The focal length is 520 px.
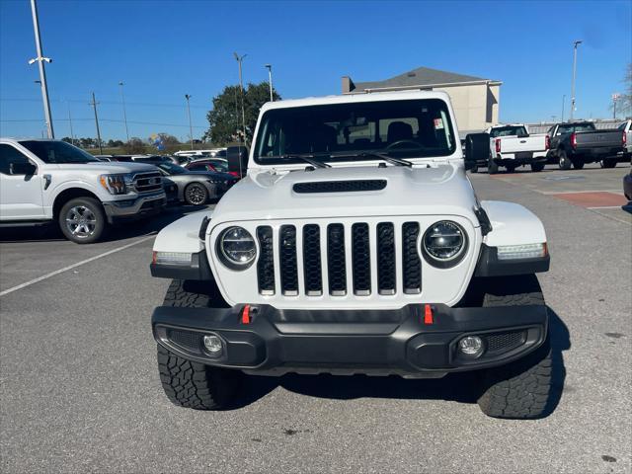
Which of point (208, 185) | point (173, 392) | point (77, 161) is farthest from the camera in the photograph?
point (208, 185)

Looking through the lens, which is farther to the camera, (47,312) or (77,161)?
(77,161)

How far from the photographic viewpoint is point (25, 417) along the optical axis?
320 centimetres

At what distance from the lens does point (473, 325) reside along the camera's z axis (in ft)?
7.72

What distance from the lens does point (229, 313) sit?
2.57 metres

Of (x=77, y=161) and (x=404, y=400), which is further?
(x=77, y=161)

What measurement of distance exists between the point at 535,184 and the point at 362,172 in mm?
14464

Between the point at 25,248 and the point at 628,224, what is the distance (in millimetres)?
10287

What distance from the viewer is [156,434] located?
2.95 meters

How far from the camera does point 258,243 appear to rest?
2586 millimetres

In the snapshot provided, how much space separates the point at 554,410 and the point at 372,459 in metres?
1.17

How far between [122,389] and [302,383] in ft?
3.98

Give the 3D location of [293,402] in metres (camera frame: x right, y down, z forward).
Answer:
(-0.14, 1.04, 3.27)

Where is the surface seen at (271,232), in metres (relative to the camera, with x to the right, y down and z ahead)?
(-0.22, -0.02, 2.59)

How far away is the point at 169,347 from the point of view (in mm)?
2682

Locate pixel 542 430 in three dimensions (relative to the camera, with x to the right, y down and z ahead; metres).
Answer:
(1.25, 1.06, 2.85)

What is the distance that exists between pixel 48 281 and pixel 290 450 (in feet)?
16.4

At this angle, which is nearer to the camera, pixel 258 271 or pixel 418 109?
pixel 258 271

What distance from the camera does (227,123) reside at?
2694 inches

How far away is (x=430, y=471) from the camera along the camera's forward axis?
255 centimetres

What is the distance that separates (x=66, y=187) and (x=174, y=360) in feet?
23.6

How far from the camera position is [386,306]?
2553 mm

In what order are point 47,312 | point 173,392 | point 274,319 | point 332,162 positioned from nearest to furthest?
point 274,319
point 173,392
point 332,162
point 47,312
